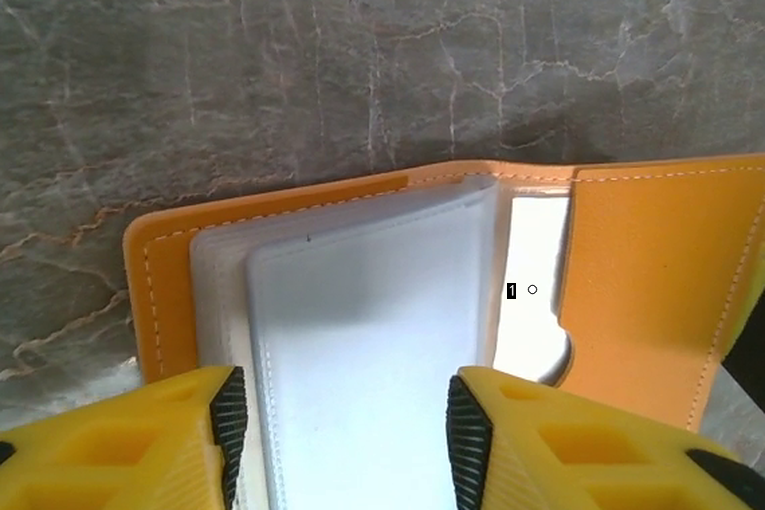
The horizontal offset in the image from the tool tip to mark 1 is 4.9 cm right.
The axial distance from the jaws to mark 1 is 4.6 cm.
